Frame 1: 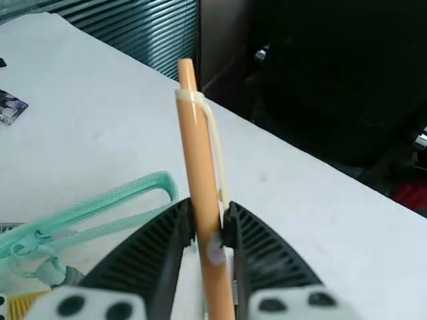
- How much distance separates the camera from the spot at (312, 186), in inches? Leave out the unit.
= 19.5
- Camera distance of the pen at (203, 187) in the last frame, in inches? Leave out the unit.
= 4.8
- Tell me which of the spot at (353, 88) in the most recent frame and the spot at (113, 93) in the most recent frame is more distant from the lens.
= spot at (353, 88) in the most recent frame
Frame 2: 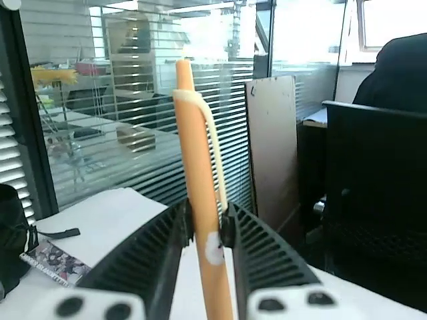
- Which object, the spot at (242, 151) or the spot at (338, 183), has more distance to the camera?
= spot at (242, 151)
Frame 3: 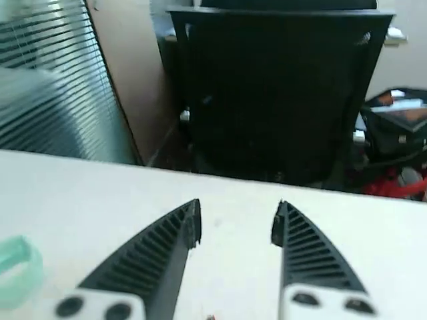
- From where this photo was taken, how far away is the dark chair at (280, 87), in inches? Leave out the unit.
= 27.0
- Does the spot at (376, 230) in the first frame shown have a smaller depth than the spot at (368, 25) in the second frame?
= yes
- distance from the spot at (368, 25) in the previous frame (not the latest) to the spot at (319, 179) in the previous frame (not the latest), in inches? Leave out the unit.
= 35.7
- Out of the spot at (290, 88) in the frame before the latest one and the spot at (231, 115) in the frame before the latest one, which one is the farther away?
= spot at (290, 88) in the frame before the latest one
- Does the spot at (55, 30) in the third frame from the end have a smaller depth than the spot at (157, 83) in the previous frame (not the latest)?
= yes
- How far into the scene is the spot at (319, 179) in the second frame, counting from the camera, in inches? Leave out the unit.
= 59.2
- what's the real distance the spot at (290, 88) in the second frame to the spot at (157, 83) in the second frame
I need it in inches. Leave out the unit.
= 25.0
